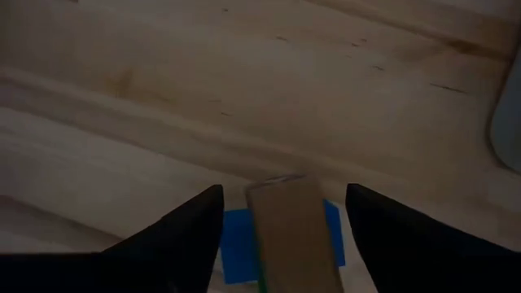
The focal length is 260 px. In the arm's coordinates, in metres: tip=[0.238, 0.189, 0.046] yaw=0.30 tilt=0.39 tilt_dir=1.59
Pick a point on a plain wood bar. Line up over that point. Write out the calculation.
Plain wood bar: at (289, 228)
Where the gripper would land: (286, 195)
Error right in the picture ≈ -0.003 m
Error up in the picture ≈ -0.007 m
Picture right, in the arm's axes = (cos(yaw), sin(yaw)) = (cos(0.30), sin(0.30)) = (0.955, 0.296)
Picture up, in the arm's axes = (-sin(yaw), cos(yaw)) = (-0.296, 0.955)
Move = error right × picture right + error up × picture up = -0.003 × (0.955, 0.296) + (-0.007) × (-0.296, 0.955) = (-0.001, -0.008) m
New position = tip + move = (0.238, 0.189) + (-0.001, -0.008) = (0.237, 0.181) m
Distance to move = √((-0.001)² + (-0.008)²) = 0.008 m
Lined up before the move (within 0.02 m)? 0.008 < 0.02, so yes
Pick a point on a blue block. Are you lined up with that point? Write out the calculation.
Blue block: at (232, 245)
Where the gripper would land: (286, 195)
Error right in the picture ≈ -0.023 m
Error up in the picture ≈ -0.027 m
Picture right, in the arm's axes = (cos(yaw), sin(yaw)) = (cos(0.30), sin(0.30)) = (0.955, 0.296)
Picture up, in the arm's axes = (-sin(yaw), cos(yaw)) = (-0.296, 0.955)
Move = error right × picture right + error up × picture up = -0.023 × (0.955, 0.296) + (-0.027) × (-0.296, 0.955) = (-0.014, -0.033) m
New position = tip + move = (0.238, 0.189) + (-0.014, -0.033) = (0.224, 0.156) m
Distance to move = √((-0.014)² + (-0.033)²) = 0.036 m
Lined up (within 0.02 m)? 0.036 ≥ 0.02, so no
